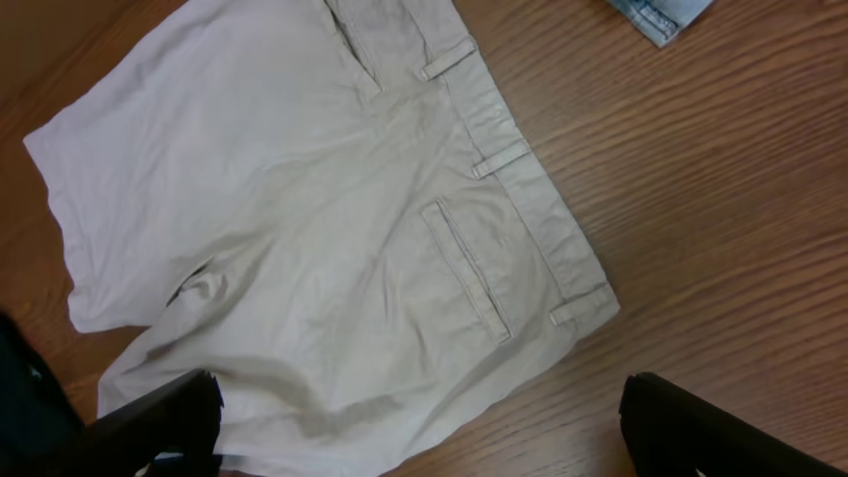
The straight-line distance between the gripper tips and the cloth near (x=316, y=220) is 37cm.
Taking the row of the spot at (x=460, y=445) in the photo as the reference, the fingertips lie above it.
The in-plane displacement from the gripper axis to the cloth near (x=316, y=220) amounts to 11cm left and 10cm down.
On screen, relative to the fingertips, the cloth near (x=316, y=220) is higher.
